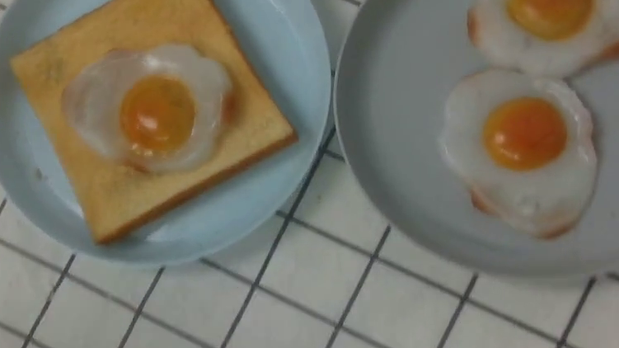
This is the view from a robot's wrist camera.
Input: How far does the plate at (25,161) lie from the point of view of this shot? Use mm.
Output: roughly 408 millimetres
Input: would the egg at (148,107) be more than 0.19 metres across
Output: nope
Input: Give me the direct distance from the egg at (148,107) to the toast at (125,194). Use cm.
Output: roughly 4.5 centimetres
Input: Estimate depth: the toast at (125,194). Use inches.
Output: roughly 14.9 inches
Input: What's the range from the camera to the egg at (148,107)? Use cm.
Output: roughly 37.2 centimetres
